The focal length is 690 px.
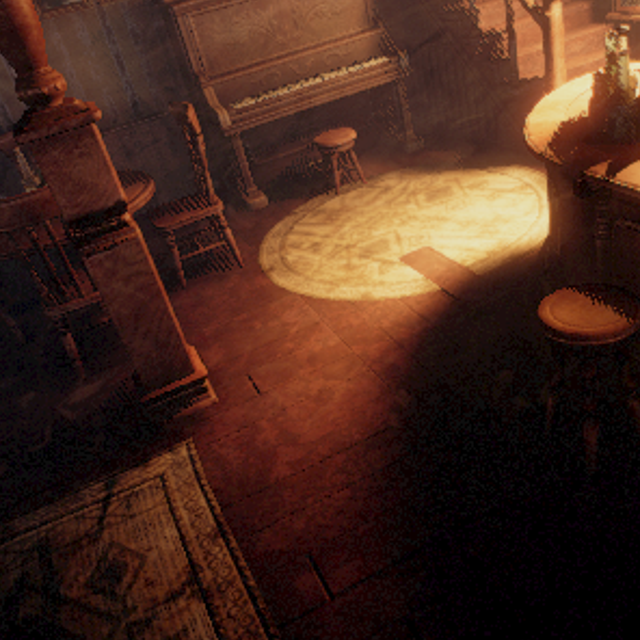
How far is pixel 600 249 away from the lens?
10.6 ft

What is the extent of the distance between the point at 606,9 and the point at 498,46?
114 centimetres

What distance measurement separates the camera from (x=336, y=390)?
12.4 feet

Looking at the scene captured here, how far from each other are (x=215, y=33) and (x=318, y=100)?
1063mm

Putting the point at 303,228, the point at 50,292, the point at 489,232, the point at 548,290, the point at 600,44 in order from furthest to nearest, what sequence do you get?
the point at 600,44
the point at 303,228
the point at 489,232
the point at 50,292
the point at 548,290

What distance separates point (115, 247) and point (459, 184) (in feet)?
10.9

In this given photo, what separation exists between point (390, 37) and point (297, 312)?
3.45 meters

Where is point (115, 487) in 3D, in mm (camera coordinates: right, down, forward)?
(-1005, 839, 3486)

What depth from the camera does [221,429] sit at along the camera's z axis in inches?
147

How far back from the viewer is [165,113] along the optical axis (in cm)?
691

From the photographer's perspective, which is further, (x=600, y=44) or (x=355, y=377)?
(x=600, y=44)

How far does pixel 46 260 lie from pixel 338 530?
242cm

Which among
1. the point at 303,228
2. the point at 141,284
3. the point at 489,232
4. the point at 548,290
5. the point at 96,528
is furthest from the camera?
the point at 303,228

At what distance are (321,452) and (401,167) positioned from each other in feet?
12.9

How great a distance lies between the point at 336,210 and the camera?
5.98m

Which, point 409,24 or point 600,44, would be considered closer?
point 600,44

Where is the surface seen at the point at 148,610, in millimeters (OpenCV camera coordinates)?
(-673, 1156, 2750)

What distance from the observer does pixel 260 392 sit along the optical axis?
12.9 feet

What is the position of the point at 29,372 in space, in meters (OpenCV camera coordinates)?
(-1.95, 0.37, 4.81)

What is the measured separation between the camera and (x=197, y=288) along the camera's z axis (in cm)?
533

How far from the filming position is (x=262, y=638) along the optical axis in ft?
8.27

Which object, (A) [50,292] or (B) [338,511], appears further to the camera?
(A) [50,292]

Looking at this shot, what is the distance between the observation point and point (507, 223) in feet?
16.4
